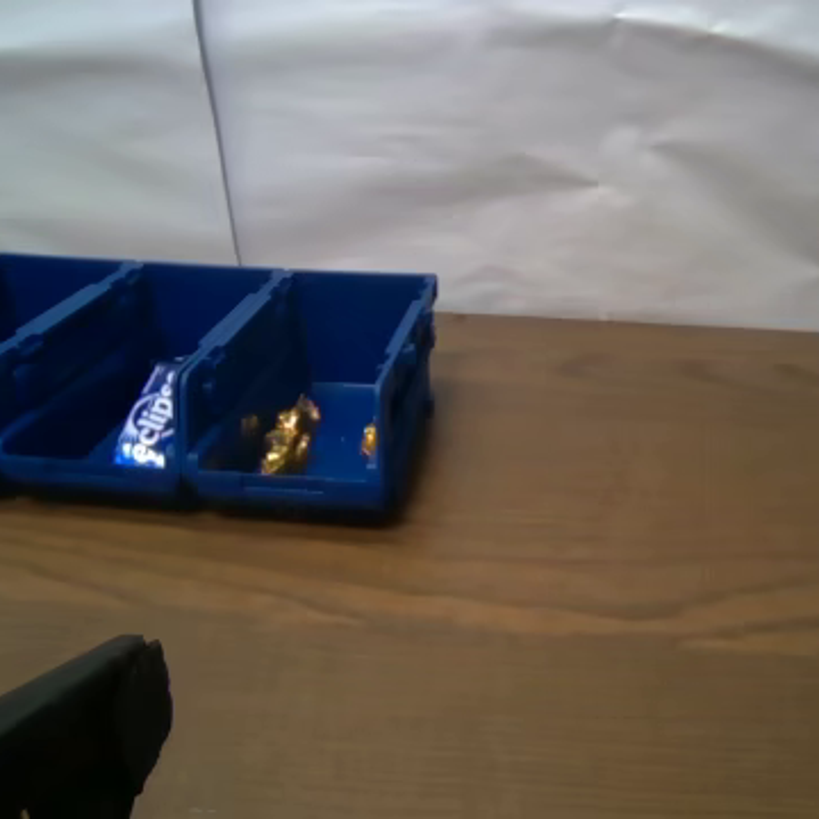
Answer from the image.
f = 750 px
Measured from the fingertips, the blue candy pack at x=144, y=444 is 350 millimeters away.
